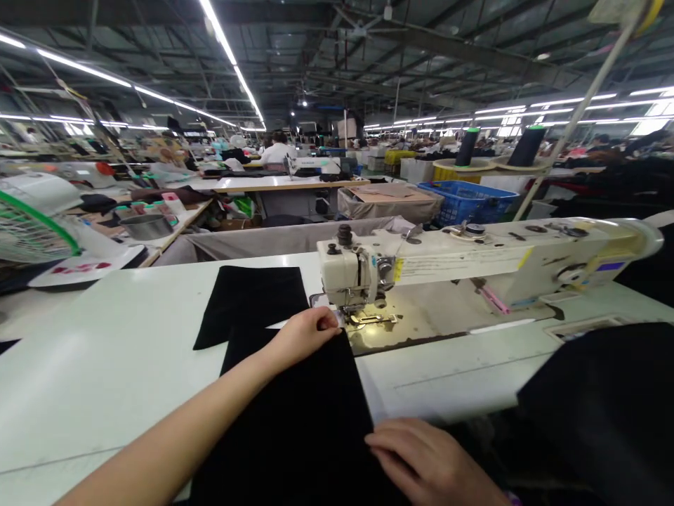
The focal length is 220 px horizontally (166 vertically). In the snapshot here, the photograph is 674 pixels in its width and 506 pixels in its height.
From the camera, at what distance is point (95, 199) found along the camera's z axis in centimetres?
130.1

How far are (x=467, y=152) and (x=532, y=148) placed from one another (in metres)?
0.16

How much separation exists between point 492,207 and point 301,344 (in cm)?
170.4

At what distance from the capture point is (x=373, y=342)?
0.37 meters

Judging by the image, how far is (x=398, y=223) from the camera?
1.07 metres

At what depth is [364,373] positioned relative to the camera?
32.2 cm

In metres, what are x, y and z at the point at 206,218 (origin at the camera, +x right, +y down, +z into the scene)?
(-0.905, -0.317, 1.608)

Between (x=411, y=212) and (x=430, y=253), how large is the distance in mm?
1219

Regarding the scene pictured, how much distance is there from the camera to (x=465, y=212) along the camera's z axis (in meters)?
1.46

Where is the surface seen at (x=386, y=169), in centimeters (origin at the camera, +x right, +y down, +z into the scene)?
(143.0, -315.0, 612.4)

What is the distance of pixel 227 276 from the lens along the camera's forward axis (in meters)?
0.53

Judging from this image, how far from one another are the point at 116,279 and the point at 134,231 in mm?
427

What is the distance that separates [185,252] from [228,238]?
0.17m

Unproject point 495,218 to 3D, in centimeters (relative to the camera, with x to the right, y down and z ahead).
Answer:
(125.5, -35.9, 163.2)

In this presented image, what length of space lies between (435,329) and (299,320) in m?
0.25

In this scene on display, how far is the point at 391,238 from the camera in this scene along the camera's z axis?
311 millimetres

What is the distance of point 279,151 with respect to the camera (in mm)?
2572

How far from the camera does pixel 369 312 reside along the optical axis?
0.43 m
